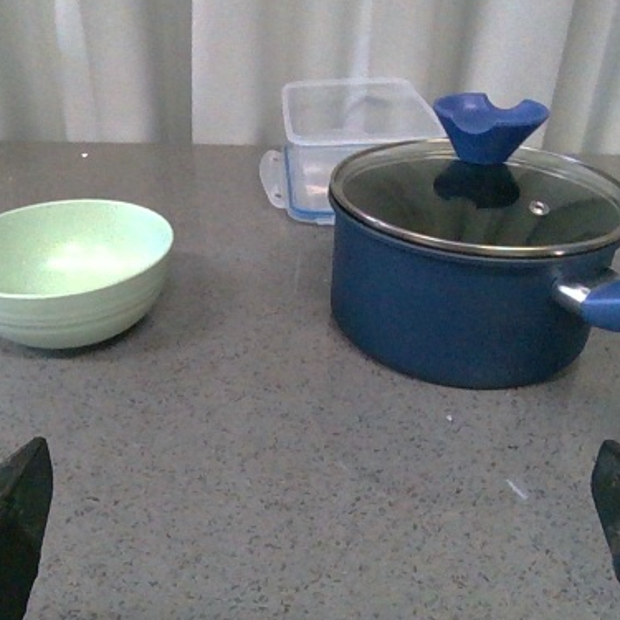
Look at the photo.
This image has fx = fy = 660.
How far left or right should I steer the arm to line up with the green bowl at (53,275), in centimetres?
left 14
Suppose you drive the end effector forward by 70 centimetres. Would you still come up short of the green bowl at (53,275)?
no
